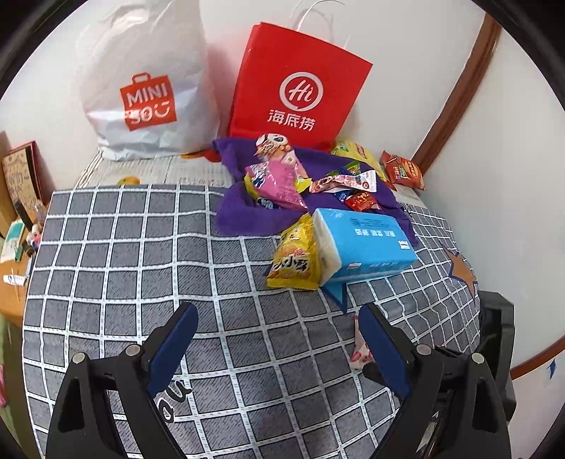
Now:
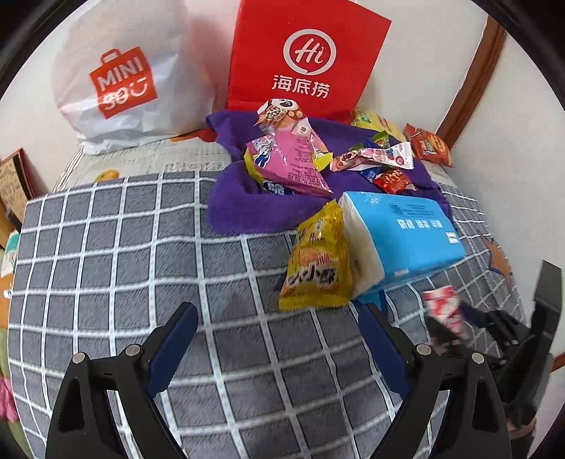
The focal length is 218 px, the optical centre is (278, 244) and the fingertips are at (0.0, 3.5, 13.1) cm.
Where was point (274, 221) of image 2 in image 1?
[265, 228]
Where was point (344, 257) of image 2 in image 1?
[314, 253]
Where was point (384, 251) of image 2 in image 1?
[343, 250]
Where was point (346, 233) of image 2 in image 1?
[316, 236]
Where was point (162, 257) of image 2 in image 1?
[182, 247]
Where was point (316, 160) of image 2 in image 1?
[298, 184]
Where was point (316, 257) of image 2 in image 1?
[293, 251]
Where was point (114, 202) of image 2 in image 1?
[139, 202]
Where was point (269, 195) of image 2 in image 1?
[262, 208]
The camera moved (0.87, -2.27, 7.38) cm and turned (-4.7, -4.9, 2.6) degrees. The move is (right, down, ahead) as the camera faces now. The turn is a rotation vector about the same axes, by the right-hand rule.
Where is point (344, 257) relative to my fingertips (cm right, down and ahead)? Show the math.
In image 1: (314, 253)
Lens distortion: small
Corrected for the turn = (314, 253) rotated by (4.7, 4.9, -2.6) degrees = (333, 233)
Parallax in y = 233 - 257 = -24 px
Pixels from centre = 233 - 244 = -11 px
Depth = (focal length * move down - pixels from centre * move ahead) / parallax = (218 * (-2.27) - (-11) * 7.38) / (-24) = (-494.86 - (-81.18)) / (-24) = -413.68 / (-24) = 17.2 cm
Right of the camera = (x - centre x) * depth / focal length = (344 - 278) * 17.2 / 218 = 5.2 cm
Down from the camera = (y - centre y) * depth / focal length = (257 - 244) * 17.2 / 218 = 1.0 cm
Offset = (right, down, depth) - fingertips = (5.2, 1.0, 17.2) - (0.0, 3.5, 13.1) = (5.2, -2.5, 4.1) cm
Between the fingers? no
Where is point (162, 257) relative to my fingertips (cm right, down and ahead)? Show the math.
In image 1: (182, 247)
Lens distortion: too large to triangulate
Estimated depth ~ 16.7 cm
Right of the camera ~ -10.0 cm
Down from the camera ~ 1.1 cm
Offset = (right, down, depth) - fingertips = (-10.0, 1.1, 16.7) - (0.0, 3.5, 13.1) = (-10.0, -2.4, 3.6) cm
Between the fingers? no
